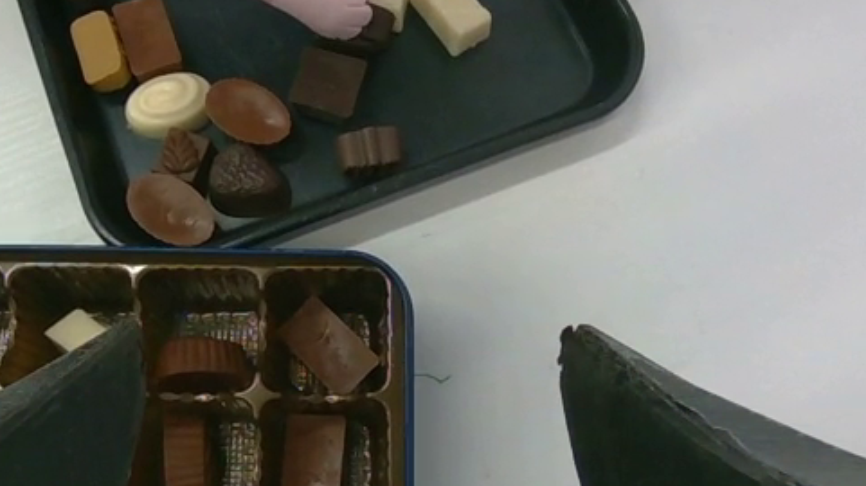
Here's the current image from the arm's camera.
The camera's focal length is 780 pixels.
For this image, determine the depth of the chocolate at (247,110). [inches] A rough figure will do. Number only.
12
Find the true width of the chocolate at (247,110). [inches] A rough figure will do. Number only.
1
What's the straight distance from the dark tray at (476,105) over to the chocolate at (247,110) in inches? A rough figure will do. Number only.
4
